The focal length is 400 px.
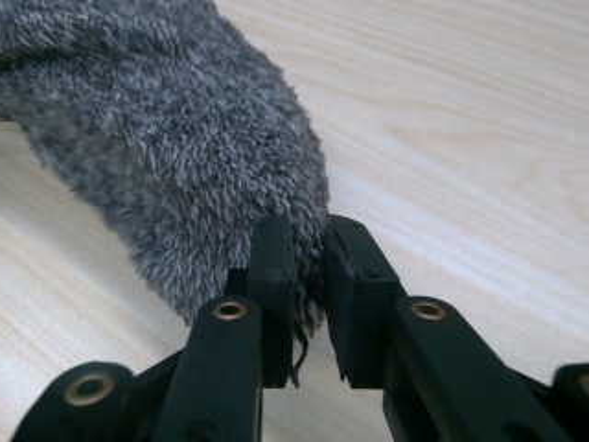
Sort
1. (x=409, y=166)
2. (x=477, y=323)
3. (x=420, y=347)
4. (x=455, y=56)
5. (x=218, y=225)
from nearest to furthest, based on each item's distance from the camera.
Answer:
(x=420, y=347) → (x=218, y=225) → (x=477, y=323) → (x=409, y=166) → (x=455, y=56)

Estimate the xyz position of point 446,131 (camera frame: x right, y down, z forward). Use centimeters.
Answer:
(7.2, -4.2, 19.3)

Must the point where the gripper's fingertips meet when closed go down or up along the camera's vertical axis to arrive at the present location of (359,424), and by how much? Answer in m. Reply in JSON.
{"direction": "down", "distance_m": 0.061}

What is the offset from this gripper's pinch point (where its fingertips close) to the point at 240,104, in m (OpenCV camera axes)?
(-0.019, -0.042, 0.007)

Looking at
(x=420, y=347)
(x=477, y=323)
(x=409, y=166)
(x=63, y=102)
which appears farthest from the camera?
(x=409, y=166)

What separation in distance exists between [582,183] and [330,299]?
0.493ft

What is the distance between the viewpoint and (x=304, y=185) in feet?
0.359

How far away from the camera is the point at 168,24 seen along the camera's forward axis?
0.413ft

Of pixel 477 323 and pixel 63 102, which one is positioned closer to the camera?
pixel 63 102

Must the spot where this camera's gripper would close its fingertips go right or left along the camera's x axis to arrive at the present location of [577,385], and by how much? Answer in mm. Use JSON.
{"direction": "right", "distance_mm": 37}

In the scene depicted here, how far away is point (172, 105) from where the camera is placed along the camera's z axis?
0.116 meters

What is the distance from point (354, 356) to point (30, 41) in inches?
5.30

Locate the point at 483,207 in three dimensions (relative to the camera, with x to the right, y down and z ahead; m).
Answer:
(0.080, -0.006, 0.174)

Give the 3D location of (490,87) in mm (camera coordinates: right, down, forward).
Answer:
(99, -68, 207)

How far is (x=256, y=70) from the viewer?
13.6 cm

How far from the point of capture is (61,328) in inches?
5.79

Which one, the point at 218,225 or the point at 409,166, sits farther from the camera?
the point at 409,166

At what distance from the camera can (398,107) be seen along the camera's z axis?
7.88 inches

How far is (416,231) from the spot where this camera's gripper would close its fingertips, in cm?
7.3

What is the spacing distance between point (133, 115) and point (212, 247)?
4.7 cm

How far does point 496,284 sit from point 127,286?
14.3 cm

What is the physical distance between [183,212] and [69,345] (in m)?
0.081

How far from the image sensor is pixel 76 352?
0.143m

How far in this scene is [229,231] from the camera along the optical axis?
10.2 centimetres

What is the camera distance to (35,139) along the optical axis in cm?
14.9

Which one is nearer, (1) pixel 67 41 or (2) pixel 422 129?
(1) pixel 67 41

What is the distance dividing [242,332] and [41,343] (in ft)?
0.399
